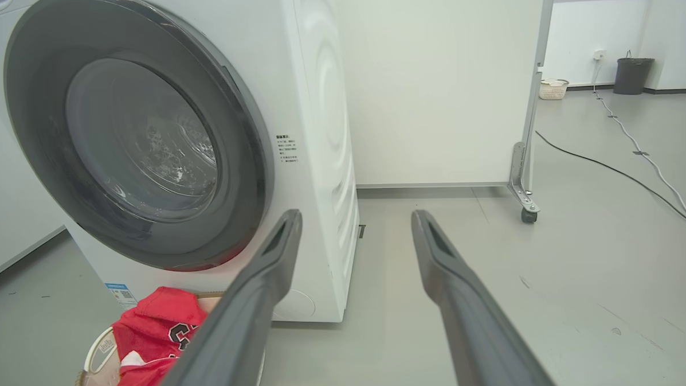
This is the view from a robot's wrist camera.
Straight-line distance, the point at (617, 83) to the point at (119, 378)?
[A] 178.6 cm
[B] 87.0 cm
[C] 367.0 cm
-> C
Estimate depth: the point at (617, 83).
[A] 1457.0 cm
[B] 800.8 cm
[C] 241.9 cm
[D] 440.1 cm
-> C
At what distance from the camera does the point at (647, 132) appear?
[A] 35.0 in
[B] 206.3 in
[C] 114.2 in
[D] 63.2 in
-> D
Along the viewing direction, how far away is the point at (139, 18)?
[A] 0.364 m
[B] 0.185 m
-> A
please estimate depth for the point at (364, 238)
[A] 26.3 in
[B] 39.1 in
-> B
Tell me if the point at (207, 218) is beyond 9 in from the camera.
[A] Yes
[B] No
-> A
